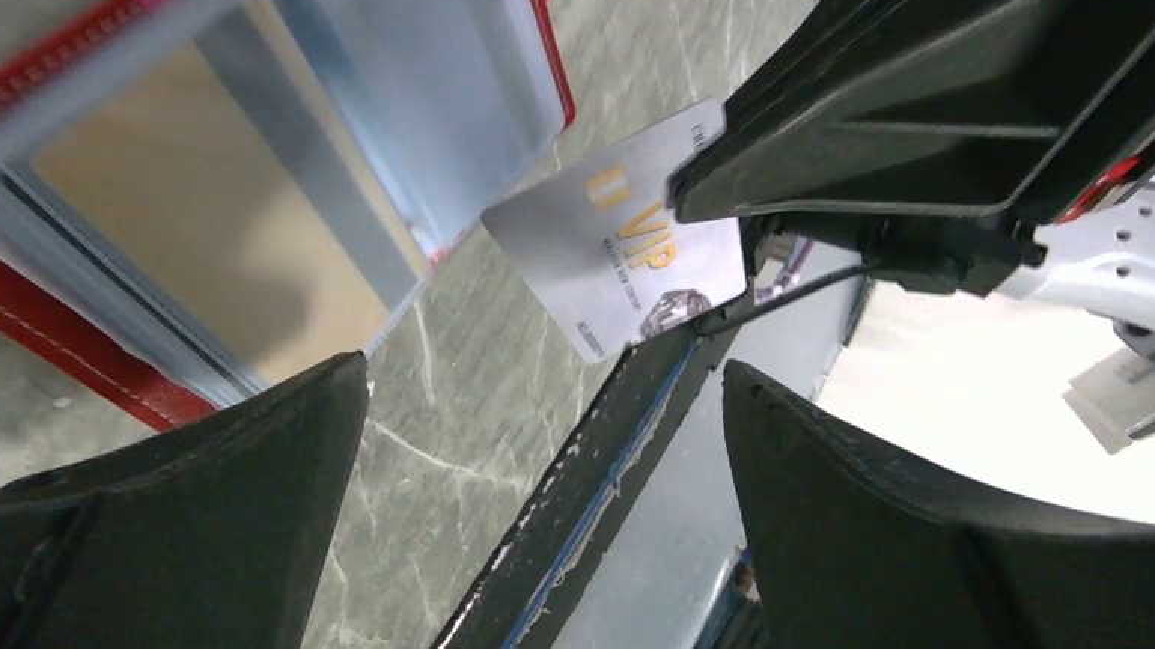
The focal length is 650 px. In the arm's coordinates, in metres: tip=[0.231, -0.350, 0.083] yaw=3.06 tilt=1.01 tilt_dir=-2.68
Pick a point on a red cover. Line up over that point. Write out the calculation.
Red cover: pixel (18, 316)
Spot straight below the gripper: (385, 305)
Error right in the picture ≈ -0.075 m
Error up in the picture ≈ 0.024 m
Picture right, in the arm's axes = (cos(yaw), sin(yaw)) = (cos(3.06), sin(3.06)) = (-0.997, 0.082)
Picture up, in the arm's axes = (-sin(yaw), cos(yaw)) = (-0.082, -0.997)
Move = error right · picture right + error up · picture up = -0.075 · (-0.997, 0.082) + 0.024 · (-0.082, -0.997) = (0.073, -0.030) m
Target = tip + move = (0.231, -0.350) + (0.073, -0.030) = (0.304, -0.380) m
Distance to move = √(0.073² + (-0.030)²) = 0.079 m
Lined up already (within 0.02 m)? 0.079 ≥ 0.02, so no
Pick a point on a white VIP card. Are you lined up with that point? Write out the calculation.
White VIP card: pixel (625, 271)
Spot straight below the gripper: (385, 305)
Error right in the picture ≈ 0.031 m
Error up in the picture ≈ 0.015 m
Picture right, in the arm's axes = (cos(yaw), sin(yaw)) = (cos(3.06), sin(3.06)) = (-0.997, 0.082)
Picture up, in the arm's axes = (-sin(yaw), cos(yaw)) = (-0.082, -0.997)
Move = error right · picture right + error up · picture up = 0.031 · (-0.997, 0.082) + 0.015 · (-0.082, -0.997) = (-0.032, -0.012) m
Target = tip + move = (0.231, -0.350) + (-0.032, -0.012) = (0.199, -0.362) m
Distance to move = √((-0.032)² + (-0.012)²) = 0.034 m
Lined up (within 0.02 m)? 0.034 ≥ 0.02, so no
